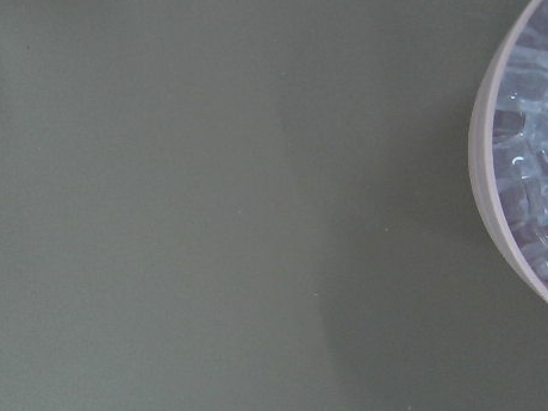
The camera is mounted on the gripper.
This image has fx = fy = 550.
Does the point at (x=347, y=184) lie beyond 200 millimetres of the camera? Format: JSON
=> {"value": true}
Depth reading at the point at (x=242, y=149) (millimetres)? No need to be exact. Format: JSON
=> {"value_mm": 333}
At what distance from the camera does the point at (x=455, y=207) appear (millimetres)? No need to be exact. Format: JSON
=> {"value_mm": 339}
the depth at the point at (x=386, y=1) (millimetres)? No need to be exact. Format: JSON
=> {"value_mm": 336}
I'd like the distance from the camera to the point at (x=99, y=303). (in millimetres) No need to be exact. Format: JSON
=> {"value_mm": 331}
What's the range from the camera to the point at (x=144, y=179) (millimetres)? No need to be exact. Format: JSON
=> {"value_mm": 331}
